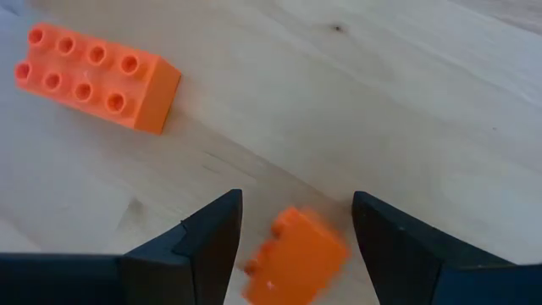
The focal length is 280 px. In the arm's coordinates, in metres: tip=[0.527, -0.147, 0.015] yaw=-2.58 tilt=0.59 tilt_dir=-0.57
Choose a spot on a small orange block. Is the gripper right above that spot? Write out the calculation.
Small orange block: pixel (291, 259)
Spot straight below the gripper: (302, 203)
Error right in the image ≈ -0.003 m
Error up in the image ≈ -0.021 m
Image right, in the arm's axes = (cos(yaw), sin(yaw)) = (cos(-2.58), sin(-2.58)) = (-0.846, -0.533)
Image up, in the arm's axes = (-sin(yaw), cos(yaw)) = (0.533, -0.846)
Move = error right · image right + error up · image up = -0.003 · (-0.846, -0.533) + (-0.021) · (0.533, -0.846) = (-0.009, 0.019) m
Target = tip + move = (0.527, -0.147) + (-0.009, 0.019) = (0.518, -0.128) m
Distance to move = √((-0.009)² + 0.019²) = 0.021 m
Lined up (within 0.02 m)? 0.021 ≥ 0.02, so no
